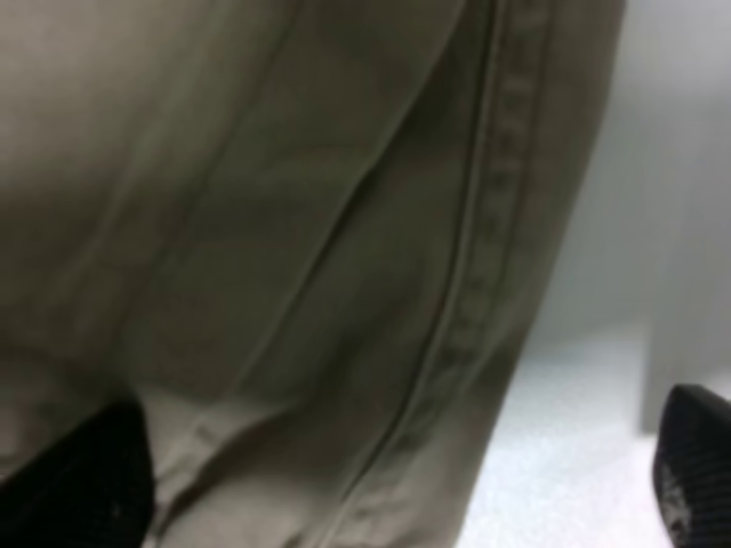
Find the real distance, not the image one, between the point at [201, 308] and the point at [703, 288]. [centimeters] No need to be exact. Answer in a sentence. The real-world distance between the point at [201, 308] and the point at [703, 288] is approximately 8 cm.
Find the real distance, not the image one, between the point at [596, 456] and the point at [292, 131]. [centimeters] No need to be exact. Answer in a sentence. In the real scene, the point at [596, 456] and the point at [292, 131] are separated by 8 cm, point to point.
Estimate the camera's range to the point at [201, 308]. [centimeters] No need to be exact. Answer in a sentence. Looking through the camera, the point at [201, 308] is about 11 cm away.
